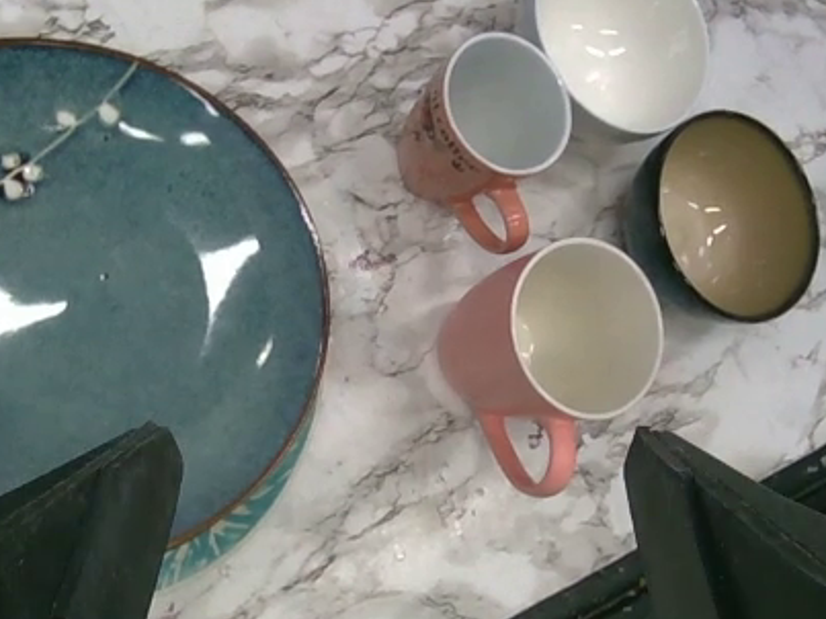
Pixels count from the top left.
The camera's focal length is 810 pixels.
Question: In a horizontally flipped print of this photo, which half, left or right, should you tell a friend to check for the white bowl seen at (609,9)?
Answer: Left

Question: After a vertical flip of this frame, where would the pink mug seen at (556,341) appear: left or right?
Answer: Right

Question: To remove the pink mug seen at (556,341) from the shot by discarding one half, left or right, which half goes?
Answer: Right

